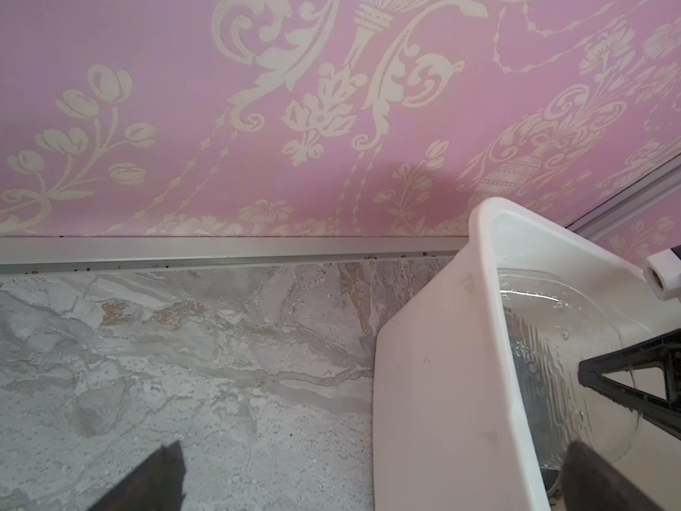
How far away does the spot at pixel (63, 30) sit from the point where this was shot? Tell me briefly.
Answer:
About 20.0 cm.
Can you tell how far the spot at pixel (10, 202) is from the camera? Tell me briefly.
Answer:
28.6 cm.
Which one is farther, camera-wise: the spot at pixel (222, 9) or the spot at pixel (554, 338)? Answer in a sentence.
Answer:
The spot at pixel (554, 338) is the farther one.
So how far is the spot at pixel (10, 202) from the spot at pixel (461, 436)? Tell me briefly.
Answer:
Approximately 33.1 cm.
Please tell me the depth of the spot at pixel (507, 130) as seen from the camera. Tell me briefly.
Answer:
About 37.2 cm.
